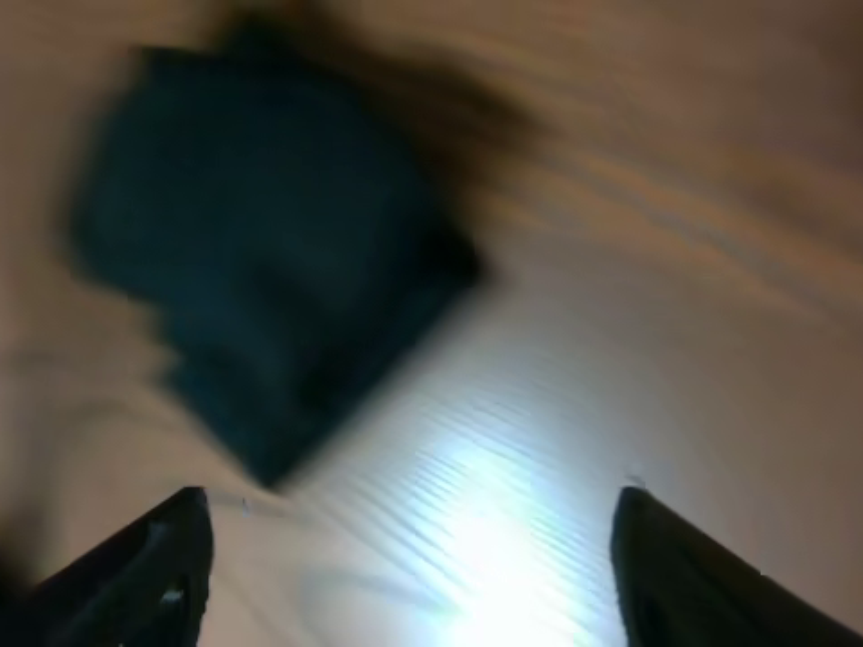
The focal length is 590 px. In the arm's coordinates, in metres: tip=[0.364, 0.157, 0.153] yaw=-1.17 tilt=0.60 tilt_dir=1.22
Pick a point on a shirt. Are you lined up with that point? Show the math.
Shirt: pixel (272, 270)
Where the gripper would land if it went straight down: (589, 394)
Offset right in the image ≈ -0.139 m
Offset up in the image ≈ 0.052 m
Image right, in the arm's axes = (cos(yaw), sin(yaw)) = (cos(-1.17), sin(-1.17)) = (0.390, -0.921)
Image up, in the arm's axes = (-sin(yaw), cos(yaw)) = (0.921, 0.390)
Move = offset right × image right + offset up × image up = -0.139 × (0.390, -0.921) + 0.052 × (0.921, 0.390) = (-0.006, 0.148) m
New position = tip + move = (0.364, 0.157) + (-0.006, 0.148) = (0.358, 0.305) m
Distance to move = √((-0.006)² + 0.148²) = 0.148 m
Lined up (within 0.02 m)? 0.148 ≥ 0.02, so no
